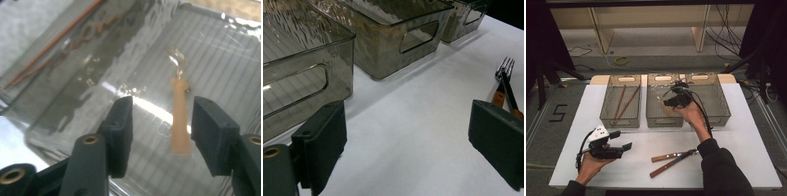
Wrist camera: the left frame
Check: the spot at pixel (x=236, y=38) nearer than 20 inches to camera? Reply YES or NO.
YES

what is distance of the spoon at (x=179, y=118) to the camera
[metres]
0.189 metres

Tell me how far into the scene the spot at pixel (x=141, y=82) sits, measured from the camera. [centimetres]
22.6 centimetres

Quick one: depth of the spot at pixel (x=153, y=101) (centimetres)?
21.1 centimetres

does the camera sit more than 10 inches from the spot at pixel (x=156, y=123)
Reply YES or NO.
NO

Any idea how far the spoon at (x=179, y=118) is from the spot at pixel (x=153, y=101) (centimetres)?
3.9 centimetres

